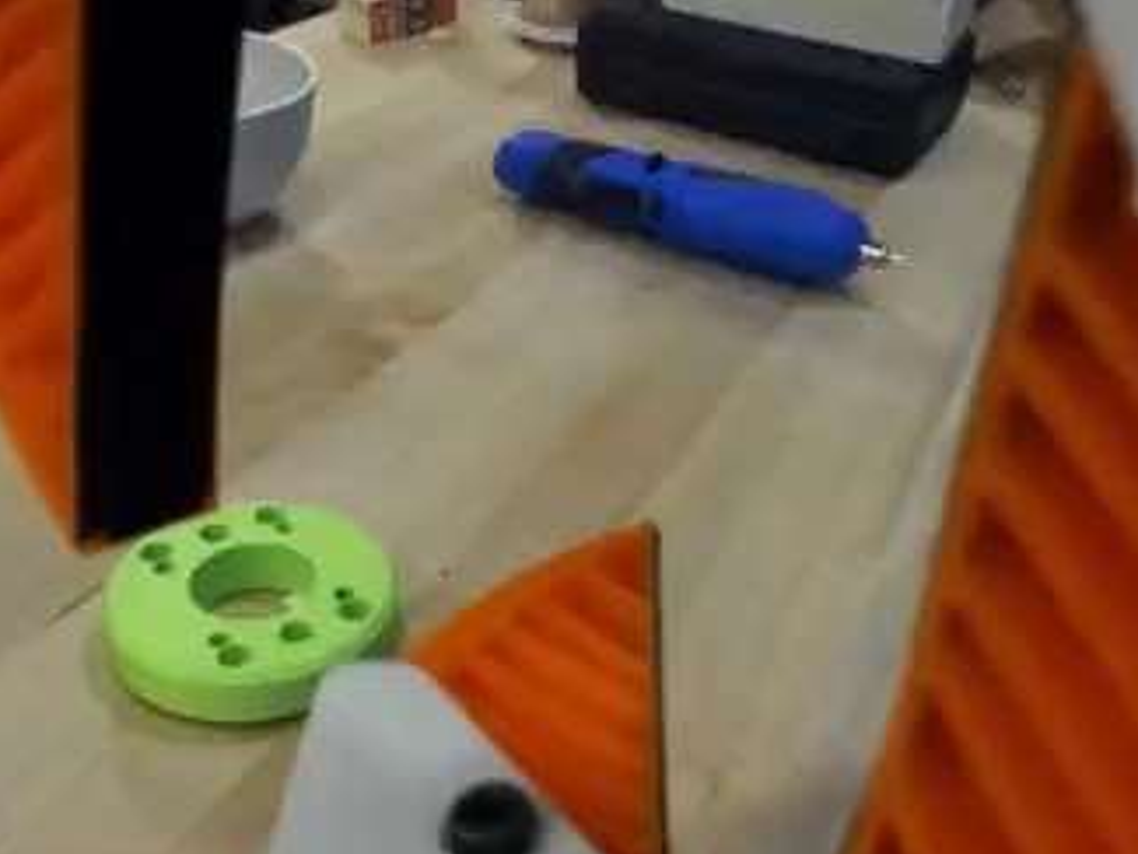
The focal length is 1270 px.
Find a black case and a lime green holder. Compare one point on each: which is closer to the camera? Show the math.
Black case: pixel (845, 106), depth ≈ 77.2 cm
Lime green holder: pixel (253, 593), depth ≈ 41.8 cm
Compare the depths: 41.8 < 77.2
Answer: lime green holder
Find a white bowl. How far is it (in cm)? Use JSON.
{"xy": [278, 68], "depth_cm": 65.7}
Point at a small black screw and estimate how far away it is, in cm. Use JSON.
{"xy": [495, 824], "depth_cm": 11.7}
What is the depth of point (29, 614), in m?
0.404
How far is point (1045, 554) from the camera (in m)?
0.107
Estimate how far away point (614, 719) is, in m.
0.128
